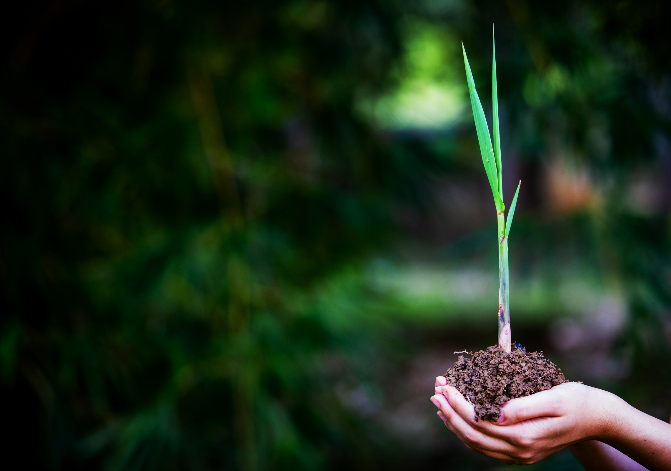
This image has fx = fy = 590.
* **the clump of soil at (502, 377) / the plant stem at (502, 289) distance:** 8.7 cm.
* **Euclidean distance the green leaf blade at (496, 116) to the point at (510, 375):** 26.1 cm.
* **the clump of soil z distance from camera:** 58.7 cm.
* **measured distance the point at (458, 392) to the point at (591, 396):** 12.8 cm.
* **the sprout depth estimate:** 60.4 cm.
